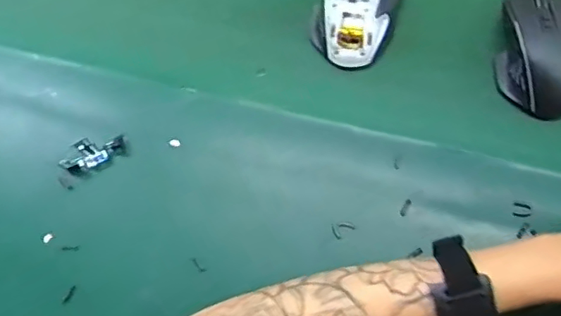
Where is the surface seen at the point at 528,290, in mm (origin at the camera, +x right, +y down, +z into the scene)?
(151, 81, 330)

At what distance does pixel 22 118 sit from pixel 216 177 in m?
0.180

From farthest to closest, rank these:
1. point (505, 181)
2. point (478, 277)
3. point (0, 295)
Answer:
1. point (0, 295)
2. point (505, 181)
3. point (478, 277)

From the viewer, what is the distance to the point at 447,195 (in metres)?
0.431

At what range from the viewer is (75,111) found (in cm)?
51.6

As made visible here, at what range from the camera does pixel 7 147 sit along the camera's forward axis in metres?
0.512

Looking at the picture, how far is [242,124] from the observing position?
1.603ft

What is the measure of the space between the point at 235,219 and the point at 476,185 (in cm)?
19.3

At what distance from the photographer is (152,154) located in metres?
0.492

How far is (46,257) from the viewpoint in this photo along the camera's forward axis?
1.548 ft

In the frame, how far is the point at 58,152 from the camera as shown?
0.500m

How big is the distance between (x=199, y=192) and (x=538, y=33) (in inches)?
12.21

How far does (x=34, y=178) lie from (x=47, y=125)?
47mm

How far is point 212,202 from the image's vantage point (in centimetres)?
47.1

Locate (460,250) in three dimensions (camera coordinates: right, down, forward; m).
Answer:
(0.114, 0.059, 0.348)

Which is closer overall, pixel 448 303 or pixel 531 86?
pixel 448 303

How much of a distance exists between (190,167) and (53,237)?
11.5 cm

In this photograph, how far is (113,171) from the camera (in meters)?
0.490

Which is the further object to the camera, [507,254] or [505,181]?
[505,181]

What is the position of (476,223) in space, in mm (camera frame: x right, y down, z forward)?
(152, 51, 424)

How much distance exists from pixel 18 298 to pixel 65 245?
0.050 m

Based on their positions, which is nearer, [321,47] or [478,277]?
[478,277]

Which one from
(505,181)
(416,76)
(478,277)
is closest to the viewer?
(478,277)
